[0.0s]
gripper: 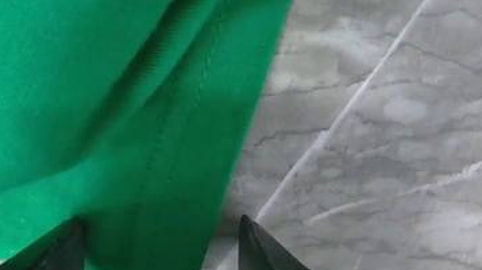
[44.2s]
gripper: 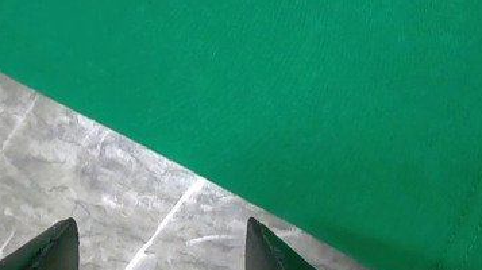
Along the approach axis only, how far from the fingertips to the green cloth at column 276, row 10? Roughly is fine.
~0.07 meters

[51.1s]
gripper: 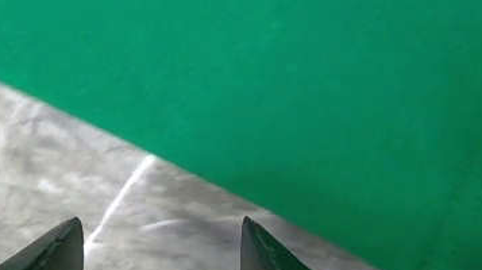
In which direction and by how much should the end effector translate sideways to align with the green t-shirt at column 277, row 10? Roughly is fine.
right: 0.03 meters

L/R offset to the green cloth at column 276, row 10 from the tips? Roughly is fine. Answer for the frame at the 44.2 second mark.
right: 0.04 meters

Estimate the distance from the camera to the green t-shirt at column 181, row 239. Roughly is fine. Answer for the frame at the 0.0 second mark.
~0.15 meters

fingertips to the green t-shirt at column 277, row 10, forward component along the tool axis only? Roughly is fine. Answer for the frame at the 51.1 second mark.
~0.04 meters

